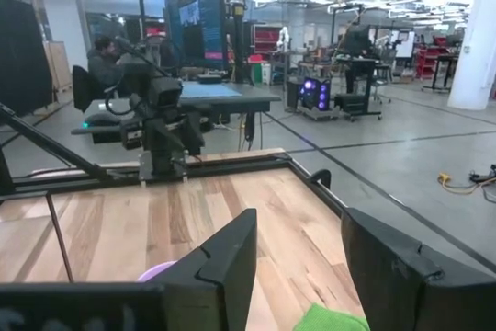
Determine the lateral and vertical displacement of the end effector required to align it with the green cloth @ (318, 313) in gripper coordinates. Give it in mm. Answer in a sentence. The gripper should go 47mm right and 237mm down.
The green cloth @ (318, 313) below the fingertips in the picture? Yes.
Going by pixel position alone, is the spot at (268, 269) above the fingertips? No.
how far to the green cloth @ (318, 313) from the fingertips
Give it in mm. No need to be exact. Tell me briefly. Approximately 300mm.
